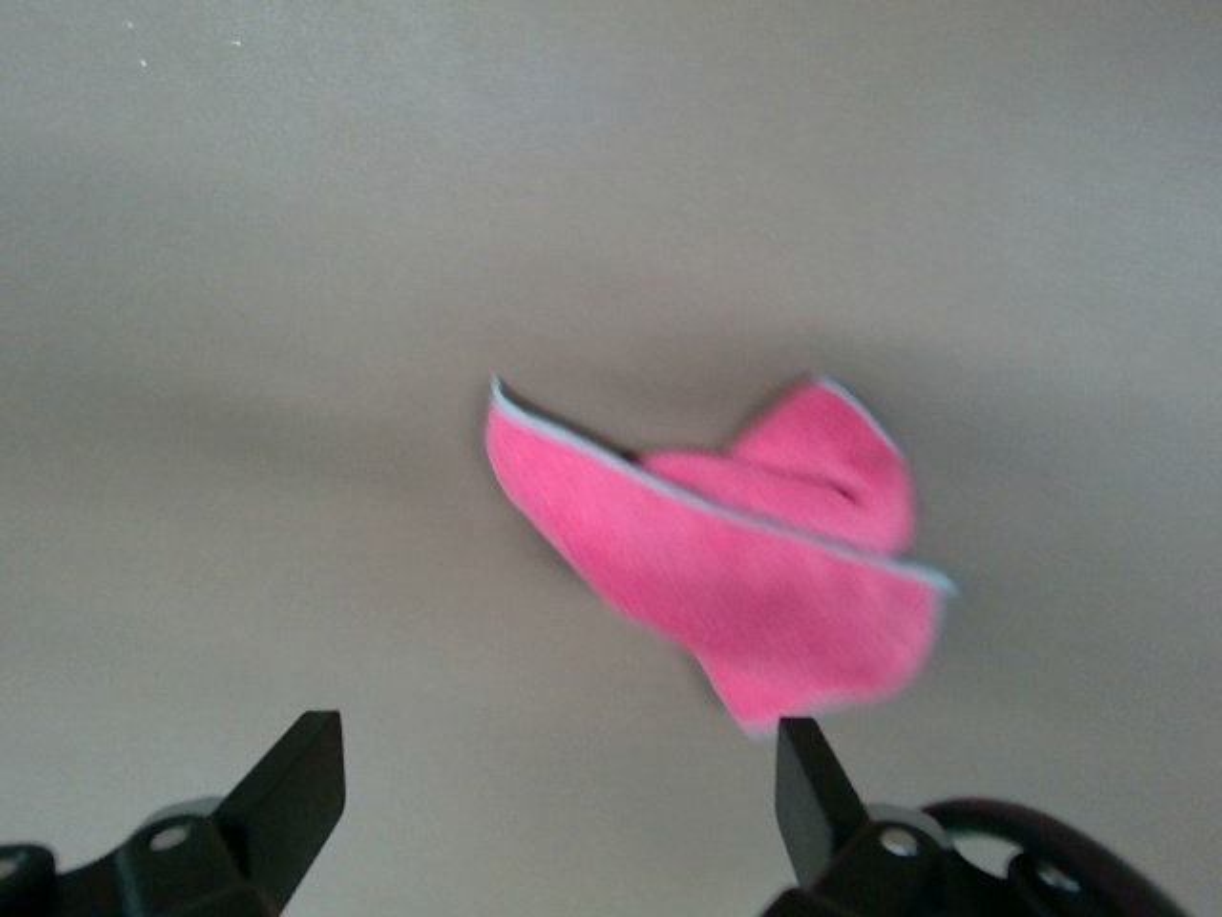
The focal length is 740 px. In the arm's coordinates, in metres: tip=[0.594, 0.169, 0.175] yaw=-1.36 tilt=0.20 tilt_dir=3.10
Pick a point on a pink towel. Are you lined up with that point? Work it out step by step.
Pink towel: pixel (749, 553)
Spot straight below the gripper: (604, 492)
Gap right in the image ≈ 0.061 m
Gap up in the image ≈ -0.024 m
Image right, in the arm's axes = (cos(yaw), sin(yaw)) = (cos(-1.36), sin(-1.36)) = (0.209, -0.978)
Image up, in the arm's axes = (-sin(yaw), cos(yaw)) = (0.978, 0.209)
Move = gap right × image right + gap up × image up = 0.061 × (0.209, -0.978) + (-0.024) × (0.978, 0.209) = (-0.011, -0.065) m
Goal = tip + move = (0.594, 0.169) + (-0.011, -0.065) = (0.583, 0.104) m
Length of the move = √((-0.011)² + (-0.065)²) = 0.066 m
Lined up (within 0.02 m)? 0.066 ≥ 0.02, so no
